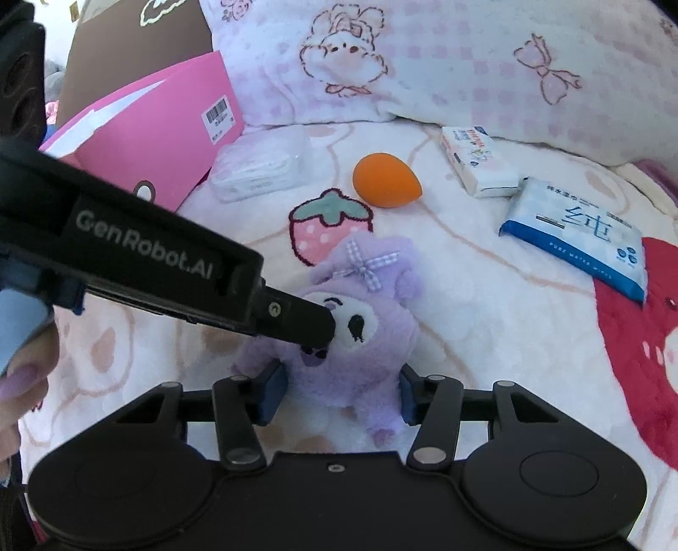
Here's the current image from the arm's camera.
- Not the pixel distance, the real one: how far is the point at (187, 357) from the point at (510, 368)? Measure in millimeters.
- 180 mm.
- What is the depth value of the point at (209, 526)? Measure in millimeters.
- 38 mm.
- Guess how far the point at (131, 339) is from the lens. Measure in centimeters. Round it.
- 18 cm.
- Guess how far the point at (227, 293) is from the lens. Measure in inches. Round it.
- 3 in.
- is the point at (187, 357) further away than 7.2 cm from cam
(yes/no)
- Yes.
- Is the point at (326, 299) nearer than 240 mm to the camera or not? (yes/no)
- Yes.
